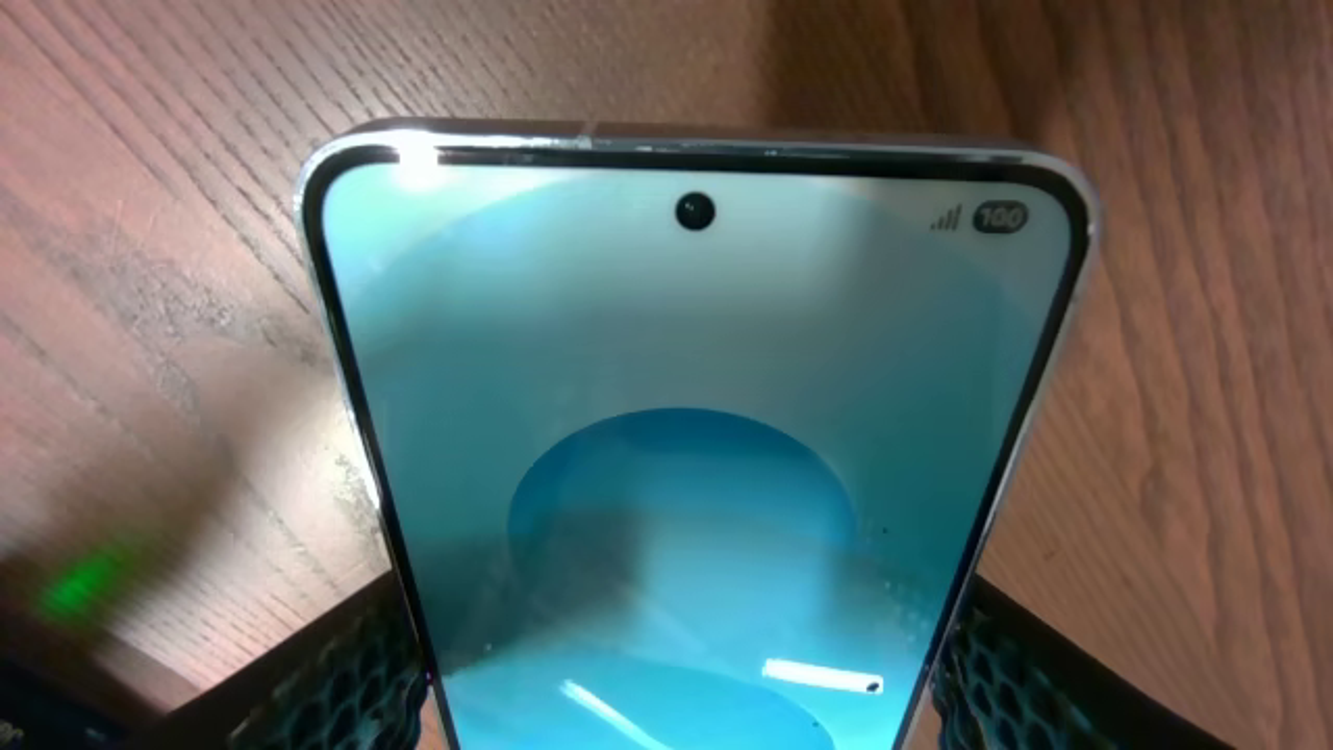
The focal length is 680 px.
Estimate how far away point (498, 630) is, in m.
0.090
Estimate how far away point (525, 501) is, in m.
0.078
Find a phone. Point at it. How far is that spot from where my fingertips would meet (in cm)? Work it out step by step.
Where the fingertips would meet: at (664, 615), depth ≈ 9.5 cm
Phone: at (696, 336), depth ≈ 6.7 cm
Forward = object depth - fingertip depth = 6.7 - 9.5 = -2.8 cm
Right of the fingertips ≈ 0.3 cm
Down from the fingertips ≈ -3.8 cm
Total distance = √(forward² + right² + down²) = √((-2.8)² + 0.3² + (-3.8)²) = 4.7 cm
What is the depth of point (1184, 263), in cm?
20.7
